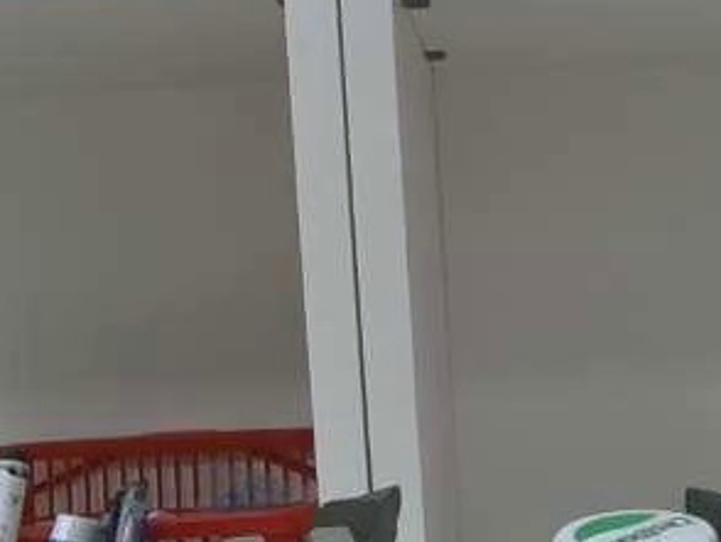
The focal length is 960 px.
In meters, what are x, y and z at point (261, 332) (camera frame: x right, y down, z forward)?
(-0.058, 0.037, 0.590)

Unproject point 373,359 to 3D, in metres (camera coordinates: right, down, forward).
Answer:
(0.006, 0.032, 0.345)

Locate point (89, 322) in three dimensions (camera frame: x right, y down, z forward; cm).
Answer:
(-16.1, 3.1, 60.4)

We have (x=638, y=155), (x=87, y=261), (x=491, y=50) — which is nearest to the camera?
(x=491, y=50)

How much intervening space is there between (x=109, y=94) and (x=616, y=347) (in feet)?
1.106

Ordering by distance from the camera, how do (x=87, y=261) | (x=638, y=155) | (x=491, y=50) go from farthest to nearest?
(x=87, y=261) > (x=638, y=155) > (x=491, y=50)

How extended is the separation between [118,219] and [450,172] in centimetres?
19.9

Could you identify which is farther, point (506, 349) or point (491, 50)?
point (506, 349)

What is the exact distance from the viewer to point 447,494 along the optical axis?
474mm

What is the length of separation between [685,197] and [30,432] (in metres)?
0.422

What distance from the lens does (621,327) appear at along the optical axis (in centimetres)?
56.3

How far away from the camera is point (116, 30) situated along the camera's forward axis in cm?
42.7

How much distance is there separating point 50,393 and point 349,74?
35.6 centimetres

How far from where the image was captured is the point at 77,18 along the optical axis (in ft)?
1.323

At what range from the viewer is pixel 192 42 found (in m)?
0.462

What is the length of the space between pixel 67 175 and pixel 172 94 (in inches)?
3.14

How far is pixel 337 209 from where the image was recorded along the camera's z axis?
1.129ft

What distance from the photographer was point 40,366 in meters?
0.610

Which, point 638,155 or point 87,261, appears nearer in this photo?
point 638,155

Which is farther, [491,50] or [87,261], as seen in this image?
[87,261]

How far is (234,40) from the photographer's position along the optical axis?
0.459m

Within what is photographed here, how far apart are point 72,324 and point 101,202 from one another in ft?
0.251

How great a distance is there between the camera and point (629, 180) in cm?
55.7
